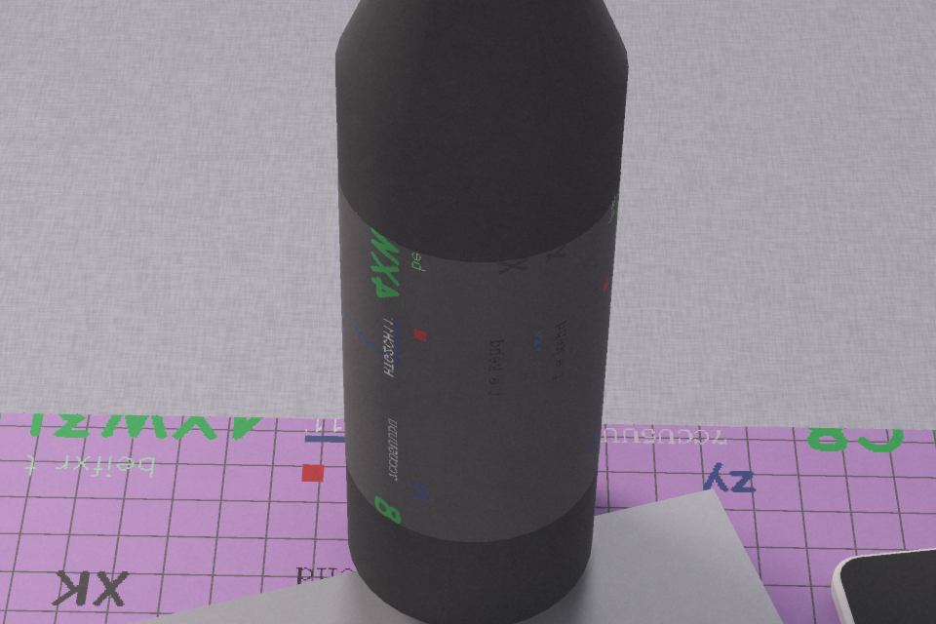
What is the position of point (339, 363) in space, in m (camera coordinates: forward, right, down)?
(2.147, -0.110, 0.044)

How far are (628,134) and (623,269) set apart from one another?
0.190 metres

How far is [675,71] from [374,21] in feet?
6.043

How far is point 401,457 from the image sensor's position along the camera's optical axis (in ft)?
2.307

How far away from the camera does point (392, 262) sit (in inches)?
25.72

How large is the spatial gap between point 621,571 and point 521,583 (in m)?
0.042

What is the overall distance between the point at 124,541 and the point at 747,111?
1694mm

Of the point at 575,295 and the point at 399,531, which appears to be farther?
the point at 399,531

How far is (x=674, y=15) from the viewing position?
8.233 ft

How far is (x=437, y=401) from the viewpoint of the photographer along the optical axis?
681 millimetres

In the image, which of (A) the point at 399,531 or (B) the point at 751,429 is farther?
(B) the point at 751,429

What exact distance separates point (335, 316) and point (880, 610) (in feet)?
4.810

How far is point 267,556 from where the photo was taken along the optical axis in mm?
767

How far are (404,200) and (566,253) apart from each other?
4.7cm

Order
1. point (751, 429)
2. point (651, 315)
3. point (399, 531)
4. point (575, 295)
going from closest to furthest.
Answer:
point (575, 295), point (399, 531), point (751, 429), point (651, 315)

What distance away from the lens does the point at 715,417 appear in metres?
2.107

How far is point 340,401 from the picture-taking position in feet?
6.937

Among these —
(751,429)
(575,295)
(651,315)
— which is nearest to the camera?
(575,295)

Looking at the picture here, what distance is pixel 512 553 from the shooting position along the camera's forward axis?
0.726 m

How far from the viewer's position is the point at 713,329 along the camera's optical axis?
2.185 meters

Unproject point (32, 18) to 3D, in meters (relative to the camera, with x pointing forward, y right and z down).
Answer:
(2.490, -0.434, -0.293)

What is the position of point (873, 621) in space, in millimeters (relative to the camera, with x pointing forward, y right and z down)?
(742, 120, 92)
